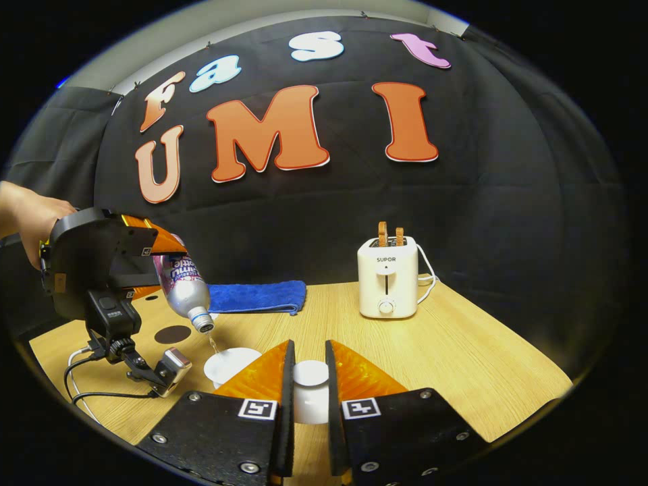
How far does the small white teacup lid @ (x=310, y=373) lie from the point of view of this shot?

103 mm

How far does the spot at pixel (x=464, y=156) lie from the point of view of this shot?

453 mm

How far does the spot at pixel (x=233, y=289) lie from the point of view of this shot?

594 mm

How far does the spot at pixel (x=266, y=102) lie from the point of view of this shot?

493 mm

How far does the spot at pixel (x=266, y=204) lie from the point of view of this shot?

577 mm

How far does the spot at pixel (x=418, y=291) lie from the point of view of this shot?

486 mm

